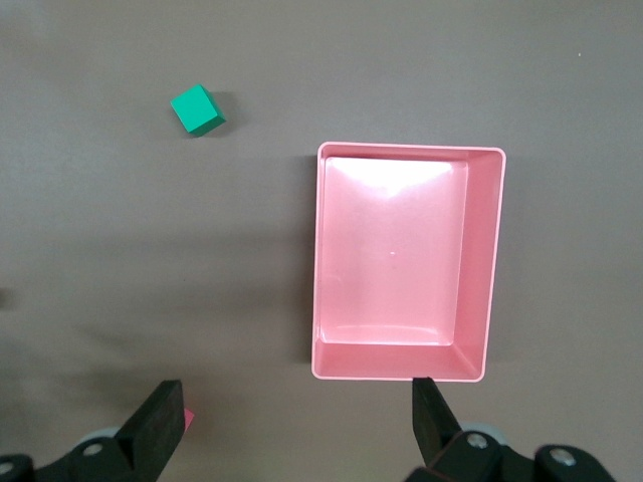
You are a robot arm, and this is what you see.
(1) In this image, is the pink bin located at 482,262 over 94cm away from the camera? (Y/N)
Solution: N.
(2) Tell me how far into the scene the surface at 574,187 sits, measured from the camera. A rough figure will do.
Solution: 60cm.
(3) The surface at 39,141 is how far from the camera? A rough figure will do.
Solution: 58cm.
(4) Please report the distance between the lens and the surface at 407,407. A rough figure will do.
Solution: 65cm.
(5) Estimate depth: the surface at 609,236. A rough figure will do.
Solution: 61cm.
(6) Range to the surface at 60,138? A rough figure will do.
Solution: 58cm.
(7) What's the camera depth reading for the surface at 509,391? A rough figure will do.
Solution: 65cm.
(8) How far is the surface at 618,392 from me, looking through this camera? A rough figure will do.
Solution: 65cm.
